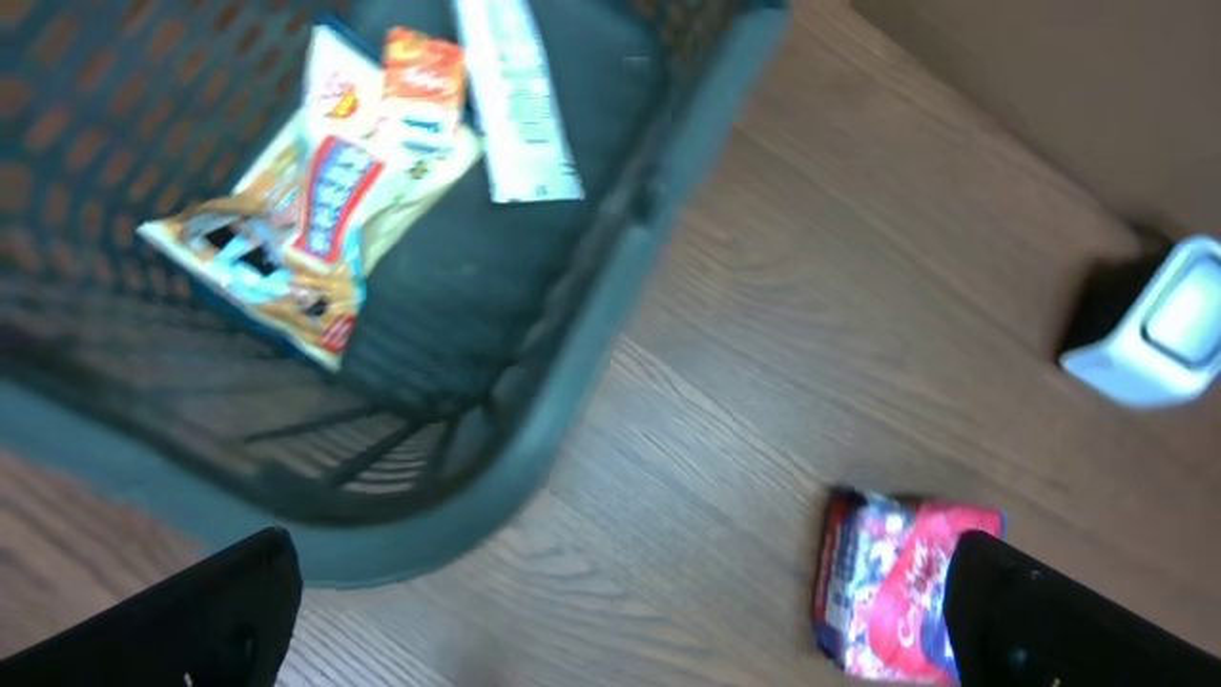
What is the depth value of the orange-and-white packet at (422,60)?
41.1 centimeters
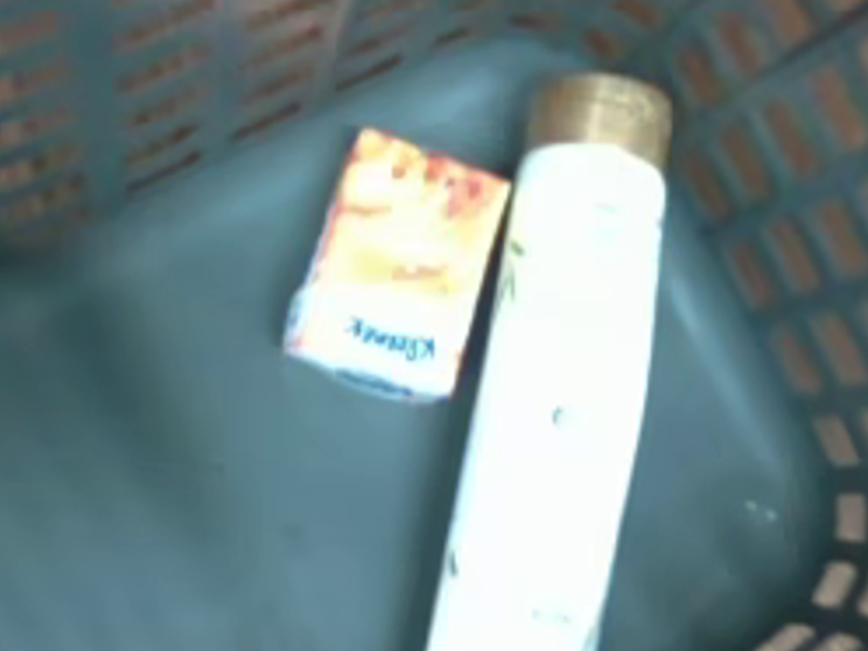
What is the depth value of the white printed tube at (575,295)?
35.8 centimeters
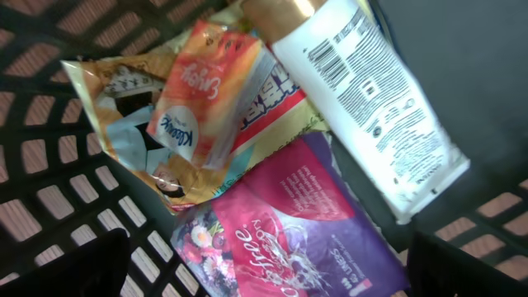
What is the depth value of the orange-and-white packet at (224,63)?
14.5 centimeters
